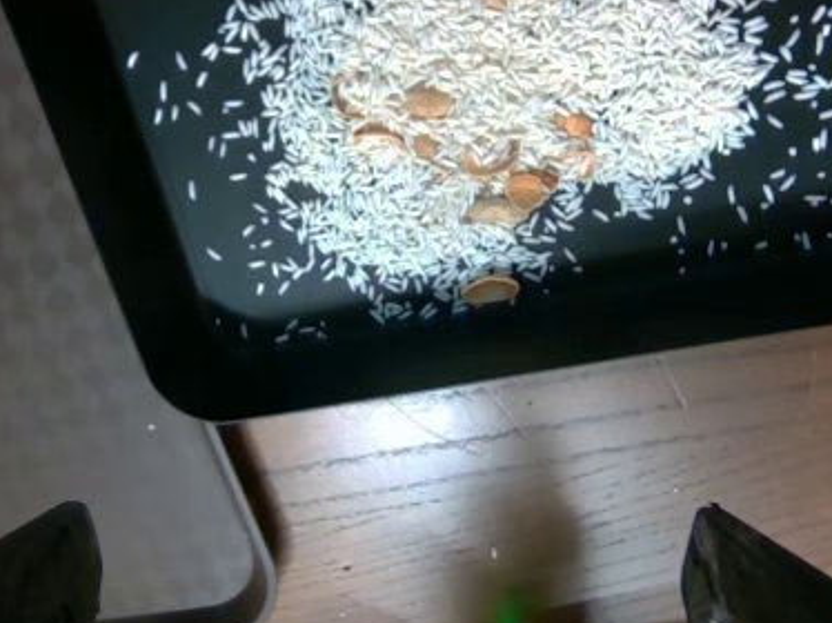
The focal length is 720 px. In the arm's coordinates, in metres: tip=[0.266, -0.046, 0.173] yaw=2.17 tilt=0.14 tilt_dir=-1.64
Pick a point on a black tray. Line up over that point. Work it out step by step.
Black tray: pixel (635, 308)
Where the gripper would land: (440, 233)
Error right in the picture ≈ 0.071 m
Error up in the picture ≈ -0.024 m
Picture right, in the arm's axes = (cos(yaw), sin(yaw)) = (cos(2.17), sin(2.17)) = (-0.564, 0.826)
Picture up, in the arm's axes = (-sin(yaw), cos(yaw)) = (-0.826, -0.564)
Move = error right × picture right + error up × picture up = 0.071 × (-0.564, 0.826) + (-0.024) × (-0.826, -0.564) = (-0.020, 0.072) m
Goal = tip + move = (0.266, -0.046) + (-0.020, 0.072) = (0.246, 0.026) m
Distance to move = √((-0.020)² + 0.072²) = 0.075 m
Lined up before the move (within 0.02 m)? 0.075 ≥ 0.02, so no
